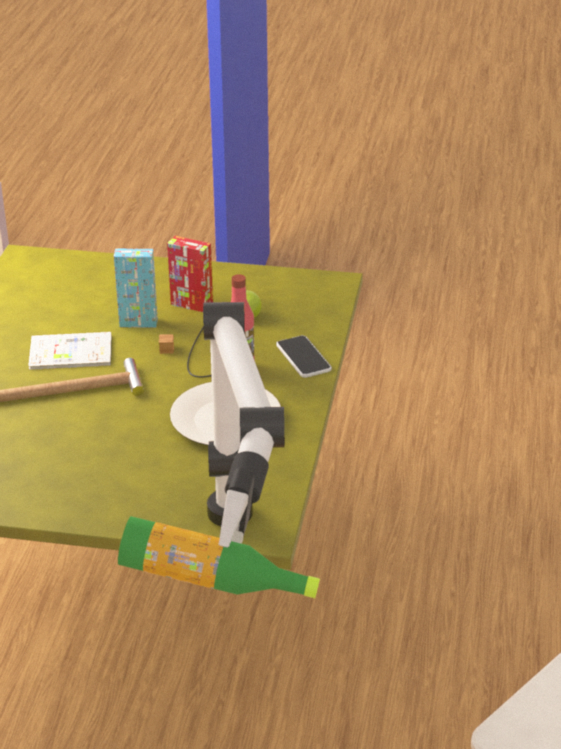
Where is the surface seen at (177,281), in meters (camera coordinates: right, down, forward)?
(-0.239, -0.215, 3.369)

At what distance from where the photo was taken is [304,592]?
7.156 feet

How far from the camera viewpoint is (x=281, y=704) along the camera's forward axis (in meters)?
3.31

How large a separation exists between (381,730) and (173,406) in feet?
2.88

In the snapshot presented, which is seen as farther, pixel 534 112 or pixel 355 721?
pixel 534 112

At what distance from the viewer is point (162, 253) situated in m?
5.04

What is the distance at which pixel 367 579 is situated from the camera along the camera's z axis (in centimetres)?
365.8

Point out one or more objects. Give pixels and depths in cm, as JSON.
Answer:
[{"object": "box", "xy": [190, 273], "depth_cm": 334.0}, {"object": "hammer", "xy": [79, 384], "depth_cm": 311.1}]

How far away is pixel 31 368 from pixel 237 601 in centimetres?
82.6

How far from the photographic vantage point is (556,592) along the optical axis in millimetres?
3615

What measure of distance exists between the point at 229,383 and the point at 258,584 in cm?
53.0

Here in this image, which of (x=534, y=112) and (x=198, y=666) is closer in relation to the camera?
(x=198, y=666)

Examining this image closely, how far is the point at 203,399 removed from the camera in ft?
10.11

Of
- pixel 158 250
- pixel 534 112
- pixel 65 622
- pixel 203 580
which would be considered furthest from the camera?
pixel 534 112

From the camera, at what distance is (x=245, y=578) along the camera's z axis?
7.105ft

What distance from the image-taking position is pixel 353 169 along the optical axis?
5566 mm

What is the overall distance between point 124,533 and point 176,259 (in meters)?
1.26

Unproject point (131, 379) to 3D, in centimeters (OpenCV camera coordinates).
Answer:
(-31.8, 1.0, 311.9)
